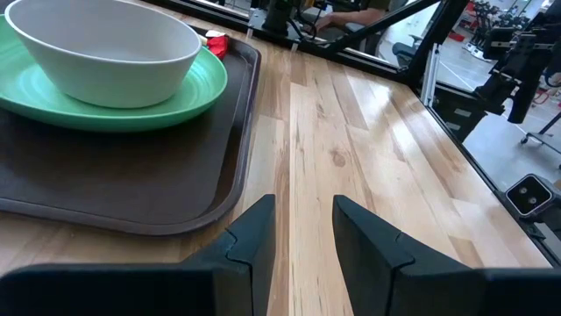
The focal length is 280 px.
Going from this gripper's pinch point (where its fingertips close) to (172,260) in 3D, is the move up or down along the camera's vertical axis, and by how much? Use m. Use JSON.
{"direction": "down", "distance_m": 0.049}

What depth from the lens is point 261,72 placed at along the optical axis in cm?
50.6

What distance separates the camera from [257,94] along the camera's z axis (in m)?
0.43

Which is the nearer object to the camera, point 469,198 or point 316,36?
point 469,198

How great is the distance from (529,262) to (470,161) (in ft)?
0.67

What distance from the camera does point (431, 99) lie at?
65.0cm

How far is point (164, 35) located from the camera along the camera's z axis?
35.4 centimetres

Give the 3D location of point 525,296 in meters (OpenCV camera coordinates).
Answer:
(0.030, 0.017, 0.035)

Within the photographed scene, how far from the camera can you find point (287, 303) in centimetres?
19.6

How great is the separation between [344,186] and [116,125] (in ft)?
0.76

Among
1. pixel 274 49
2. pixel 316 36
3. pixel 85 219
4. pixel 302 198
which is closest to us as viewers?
pixel 85 219

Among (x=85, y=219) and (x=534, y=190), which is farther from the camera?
(x=534, y=190)

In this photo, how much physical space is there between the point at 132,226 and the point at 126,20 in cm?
26.4

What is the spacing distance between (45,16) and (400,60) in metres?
0.74

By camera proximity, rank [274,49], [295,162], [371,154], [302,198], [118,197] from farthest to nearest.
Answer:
[274,49]
[371,154]
[295,162]
[302,198]
[118,197]

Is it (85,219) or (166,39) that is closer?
(85,219)

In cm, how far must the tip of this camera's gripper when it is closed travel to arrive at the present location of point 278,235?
13.5

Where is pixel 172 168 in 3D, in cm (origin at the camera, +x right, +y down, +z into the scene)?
(-10.0, 0.7, 25.6)

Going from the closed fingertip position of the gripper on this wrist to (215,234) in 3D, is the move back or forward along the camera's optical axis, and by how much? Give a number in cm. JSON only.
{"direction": "forward", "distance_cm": 10.8}

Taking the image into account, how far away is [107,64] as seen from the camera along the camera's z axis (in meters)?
0.23

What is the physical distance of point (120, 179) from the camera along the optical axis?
0.23m

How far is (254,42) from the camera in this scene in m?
0.62

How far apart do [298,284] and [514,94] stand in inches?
32.17

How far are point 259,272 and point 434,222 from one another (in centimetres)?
30.8

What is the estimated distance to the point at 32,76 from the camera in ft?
0.93

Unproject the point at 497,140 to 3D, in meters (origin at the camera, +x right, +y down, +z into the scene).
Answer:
(2.463, -0.242, 3.218)

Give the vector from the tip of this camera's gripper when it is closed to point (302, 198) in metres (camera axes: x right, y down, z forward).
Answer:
(0.010, 0.018, 0.173)
